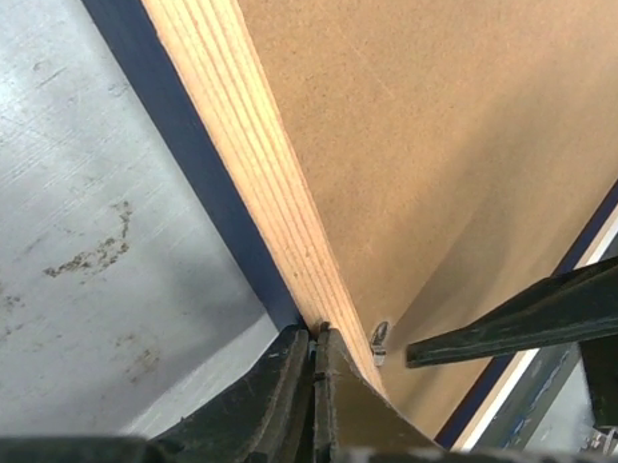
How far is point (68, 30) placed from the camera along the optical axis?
0.310 ft

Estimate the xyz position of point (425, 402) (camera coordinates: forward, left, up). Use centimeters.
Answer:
(24.7, -5.1, -7.5)

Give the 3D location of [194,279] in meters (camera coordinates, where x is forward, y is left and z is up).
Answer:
(0.133, 0.026, -0.011)

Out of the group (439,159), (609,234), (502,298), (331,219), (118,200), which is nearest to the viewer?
(118,200)

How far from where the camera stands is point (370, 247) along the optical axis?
177 mm

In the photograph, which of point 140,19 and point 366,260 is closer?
point 140,19

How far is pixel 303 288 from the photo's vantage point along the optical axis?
14.0cm

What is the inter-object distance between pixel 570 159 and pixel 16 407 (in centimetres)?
26.5

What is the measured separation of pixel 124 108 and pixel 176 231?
0.095ft

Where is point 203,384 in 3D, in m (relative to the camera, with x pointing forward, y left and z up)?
(0.149, 0.027, -0.040)

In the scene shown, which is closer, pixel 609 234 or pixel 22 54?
pixel 22 54

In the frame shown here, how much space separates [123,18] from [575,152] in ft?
0.827

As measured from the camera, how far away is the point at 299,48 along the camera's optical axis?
12.9 cm

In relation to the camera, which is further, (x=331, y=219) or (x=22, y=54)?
(x=331, y=219)

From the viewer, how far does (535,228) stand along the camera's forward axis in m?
0.279

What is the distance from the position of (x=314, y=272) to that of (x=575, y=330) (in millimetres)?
93

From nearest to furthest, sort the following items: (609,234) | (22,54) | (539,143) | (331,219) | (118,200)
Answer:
(22,54)
(118,200)
(331,219)
(539,143)
(609,234)

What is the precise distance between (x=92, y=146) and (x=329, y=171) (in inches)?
2.51

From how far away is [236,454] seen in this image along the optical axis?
68 mm

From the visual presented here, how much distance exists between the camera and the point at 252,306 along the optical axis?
15.3cm

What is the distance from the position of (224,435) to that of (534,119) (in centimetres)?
20.3

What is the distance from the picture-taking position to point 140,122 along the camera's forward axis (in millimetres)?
110

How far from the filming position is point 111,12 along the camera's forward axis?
94 millimetres
